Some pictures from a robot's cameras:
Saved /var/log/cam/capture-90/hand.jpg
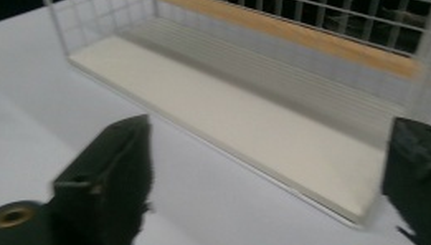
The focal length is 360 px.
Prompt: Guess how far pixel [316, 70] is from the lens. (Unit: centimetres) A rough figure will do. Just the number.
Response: 41

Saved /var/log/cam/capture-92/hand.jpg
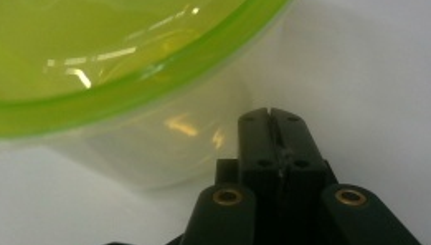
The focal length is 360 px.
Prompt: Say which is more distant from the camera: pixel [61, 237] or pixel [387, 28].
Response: pixel [387, 28]

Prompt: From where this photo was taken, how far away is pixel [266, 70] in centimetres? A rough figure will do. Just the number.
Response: 13

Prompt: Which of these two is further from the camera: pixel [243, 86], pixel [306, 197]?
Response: pixel [243, 86]

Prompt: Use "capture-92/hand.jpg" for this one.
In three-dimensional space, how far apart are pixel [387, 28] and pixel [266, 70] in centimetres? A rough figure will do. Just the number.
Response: 6

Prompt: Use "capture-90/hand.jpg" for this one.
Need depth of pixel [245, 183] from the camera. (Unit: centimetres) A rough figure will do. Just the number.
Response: 31

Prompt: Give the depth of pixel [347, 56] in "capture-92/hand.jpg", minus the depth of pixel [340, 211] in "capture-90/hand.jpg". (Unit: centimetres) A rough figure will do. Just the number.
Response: -12

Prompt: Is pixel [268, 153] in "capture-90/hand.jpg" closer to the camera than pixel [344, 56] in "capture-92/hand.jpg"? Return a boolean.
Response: false

